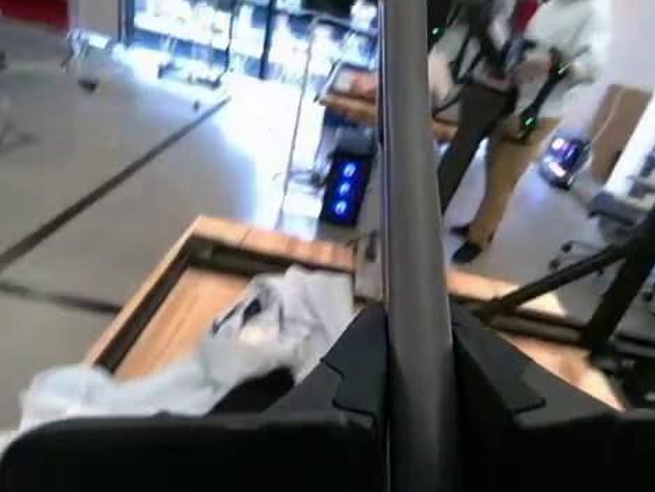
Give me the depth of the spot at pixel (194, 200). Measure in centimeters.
279.7 cm.
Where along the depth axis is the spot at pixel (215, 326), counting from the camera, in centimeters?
61.0 cm.
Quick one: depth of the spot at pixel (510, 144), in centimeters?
234.1 cm.
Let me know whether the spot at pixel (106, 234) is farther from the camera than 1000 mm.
Yes.
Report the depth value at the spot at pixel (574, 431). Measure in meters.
0.044 m.
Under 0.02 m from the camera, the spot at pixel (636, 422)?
No.
